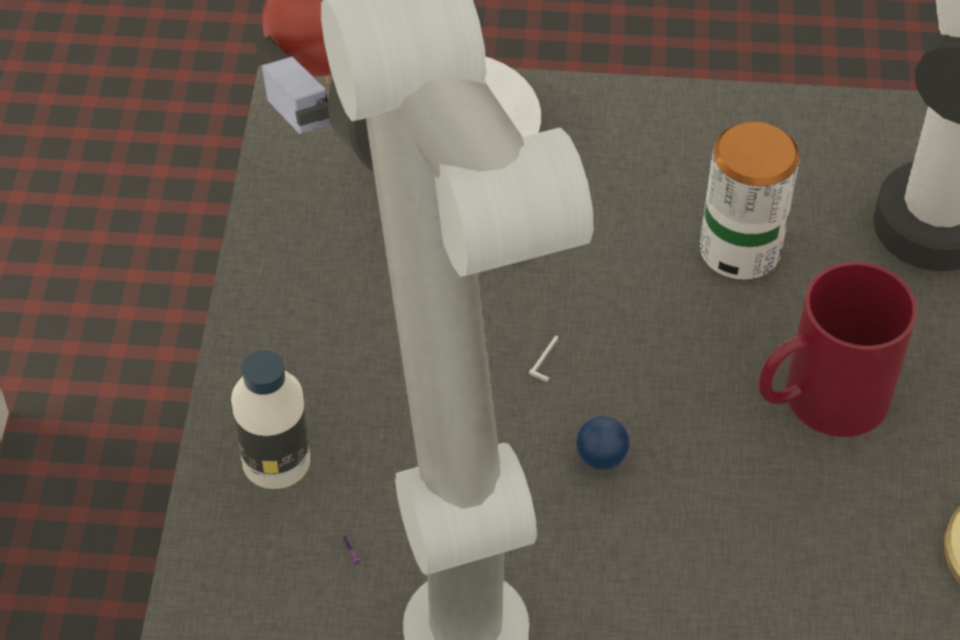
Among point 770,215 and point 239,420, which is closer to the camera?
point 239,420

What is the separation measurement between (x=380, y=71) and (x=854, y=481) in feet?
1.999

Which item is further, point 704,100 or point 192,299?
point 192,299

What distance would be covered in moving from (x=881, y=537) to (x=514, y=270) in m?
0.365

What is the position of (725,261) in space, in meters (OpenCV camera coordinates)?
(0.196, -0.047, 1.555)

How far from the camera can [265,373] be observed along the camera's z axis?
1.368 metres

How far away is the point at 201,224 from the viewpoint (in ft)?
7.901

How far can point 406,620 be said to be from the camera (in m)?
1.345

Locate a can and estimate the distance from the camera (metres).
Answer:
(748, 200), 1.492 metres

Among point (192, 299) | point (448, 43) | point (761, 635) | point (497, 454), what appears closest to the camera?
point (448, 43)

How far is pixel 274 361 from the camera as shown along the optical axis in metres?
1.375

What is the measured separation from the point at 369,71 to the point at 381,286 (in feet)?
1.871

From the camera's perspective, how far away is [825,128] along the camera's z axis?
167.5 centimetres

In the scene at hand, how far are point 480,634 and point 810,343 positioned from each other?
1.072 ft

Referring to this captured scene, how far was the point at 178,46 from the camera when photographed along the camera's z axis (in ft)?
8.523

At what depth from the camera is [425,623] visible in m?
1.342

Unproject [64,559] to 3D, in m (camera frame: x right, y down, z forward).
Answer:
(-0.451, 0.260, 2.117)

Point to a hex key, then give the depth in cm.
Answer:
[542, 359], 151.9 cm

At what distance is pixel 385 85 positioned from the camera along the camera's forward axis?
1014 millimetres
